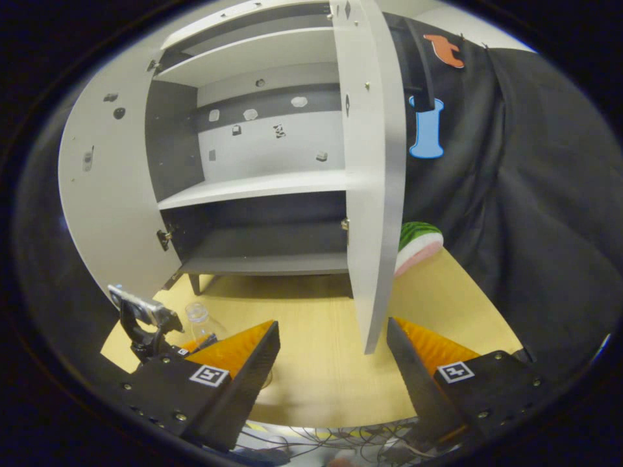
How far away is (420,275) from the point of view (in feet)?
1.653

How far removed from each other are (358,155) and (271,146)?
1.439 ft

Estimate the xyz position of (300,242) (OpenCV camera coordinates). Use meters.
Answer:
(-0.030, 0.029, 0.567)

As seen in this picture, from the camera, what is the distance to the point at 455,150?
0.558m

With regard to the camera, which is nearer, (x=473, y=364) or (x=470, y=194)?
(x=473, y=364)

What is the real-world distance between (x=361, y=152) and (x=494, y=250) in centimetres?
92.3

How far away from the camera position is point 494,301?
2.239 feet

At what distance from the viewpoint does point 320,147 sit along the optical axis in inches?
22.00

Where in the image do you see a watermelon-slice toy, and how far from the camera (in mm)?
[417, 244], 476 mm

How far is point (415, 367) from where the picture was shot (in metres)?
0.076

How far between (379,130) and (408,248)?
1.405ft

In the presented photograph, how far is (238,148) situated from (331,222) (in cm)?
40.2

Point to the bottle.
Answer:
(200, 322)

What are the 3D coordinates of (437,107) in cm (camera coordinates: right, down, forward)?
(42.4, -51.4, 49.1)

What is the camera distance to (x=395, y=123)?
10.7cm

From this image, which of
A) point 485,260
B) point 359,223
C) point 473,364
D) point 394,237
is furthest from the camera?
point 485,260

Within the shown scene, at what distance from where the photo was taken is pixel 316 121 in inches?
20.60

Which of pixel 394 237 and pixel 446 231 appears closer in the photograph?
pixel 394 237

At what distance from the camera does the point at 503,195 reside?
0.550 meters
